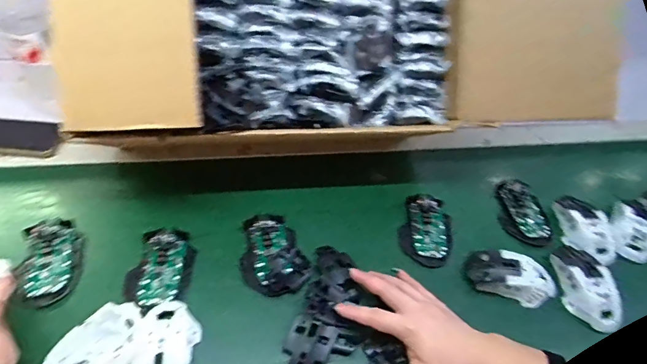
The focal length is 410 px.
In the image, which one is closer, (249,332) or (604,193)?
(249,332)

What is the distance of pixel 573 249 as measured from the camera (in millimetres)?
571

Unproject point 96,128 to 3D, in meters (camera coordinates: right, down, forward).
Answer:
(-0.258, -0.061, 0.462)

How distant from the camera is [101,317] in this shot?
43.6 cm

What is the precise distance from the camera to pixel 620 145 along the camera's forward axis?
74.5 cm

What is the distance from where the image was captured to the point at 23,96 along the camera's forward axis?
0.682m

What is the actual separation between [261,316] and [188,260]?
0.398ft

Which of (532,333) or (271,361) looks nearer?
(271,361)

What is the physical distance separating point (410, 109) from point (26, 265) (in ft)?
1.767

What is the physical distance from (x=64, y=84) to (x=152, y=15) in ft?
0.453

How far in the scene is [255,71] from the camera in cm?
53.4

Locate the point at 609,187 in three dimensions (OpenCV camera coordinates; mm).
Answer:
(536, 11, 764)

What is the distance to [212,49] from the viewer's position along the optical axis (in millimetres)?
525

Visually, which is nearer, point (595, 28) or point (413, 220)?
point (595, 28)

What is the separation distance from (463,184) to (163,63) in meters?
0.473

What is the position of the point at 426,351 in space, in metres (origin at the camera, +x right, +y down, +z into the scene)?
(0.106, 0.175, 0.422)

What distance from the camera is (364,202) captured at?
2.035 ft

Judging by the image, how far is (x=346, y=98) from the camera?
54.4 cm

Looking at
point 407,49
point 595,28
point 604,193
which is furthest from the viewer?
point 604,193

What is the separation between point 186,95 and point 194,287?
23.3 centimetres

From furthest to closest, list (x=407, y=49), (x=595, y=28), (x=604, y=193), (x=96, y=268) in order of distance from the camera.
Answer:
(x=604, y=193) → (x=407, y=49) → (x=96, y=268) → (x=595, y=28)

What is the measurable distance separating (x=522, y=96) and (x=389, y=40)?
317 millimetres

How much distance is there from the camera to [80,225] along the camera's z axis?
54.3cm
